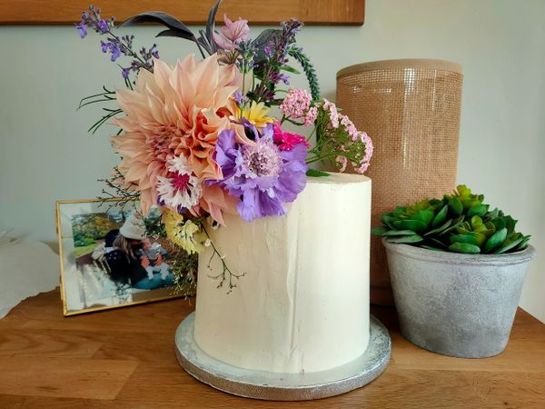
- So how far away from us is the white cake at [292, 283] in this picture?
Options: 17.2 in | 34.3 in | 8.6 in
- 17.2 in
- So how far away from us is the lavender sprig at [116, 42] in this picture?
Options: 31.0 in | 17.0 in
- 17.0 in
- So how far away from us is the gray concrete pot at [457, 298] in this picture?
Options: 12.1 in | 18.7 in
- 18.7 in
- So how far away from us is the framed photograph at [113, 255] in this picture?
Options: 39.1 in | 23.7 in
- 23.7 in
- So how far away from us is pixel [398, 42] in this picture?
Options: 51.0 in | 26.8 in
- 26.8 in
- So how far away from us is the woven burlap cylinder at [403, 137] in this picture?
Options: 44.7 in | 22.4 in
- 22.4 in
